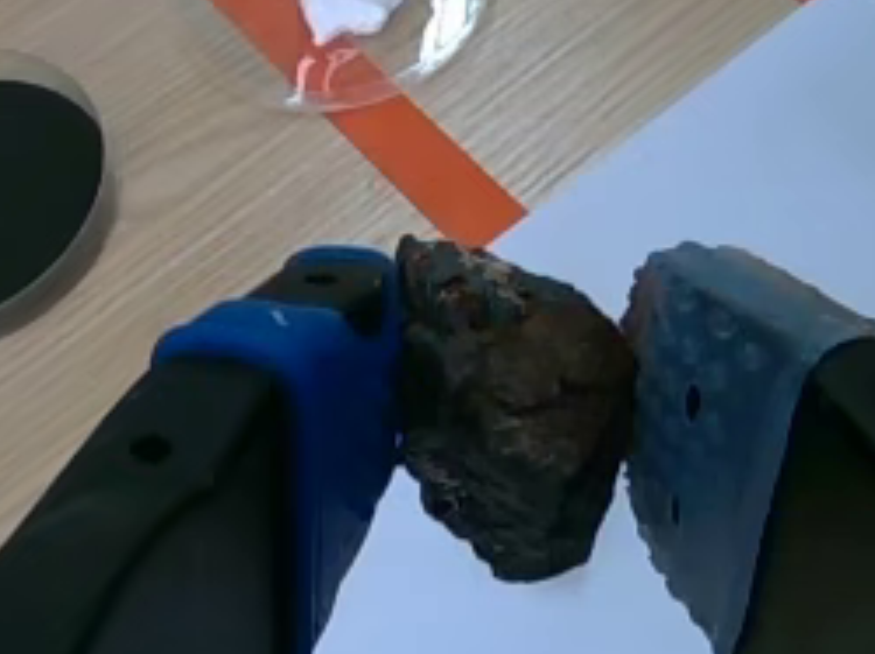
the brown rock width across - 2.3 cm
the brown rock range from camera - 13.8 cm
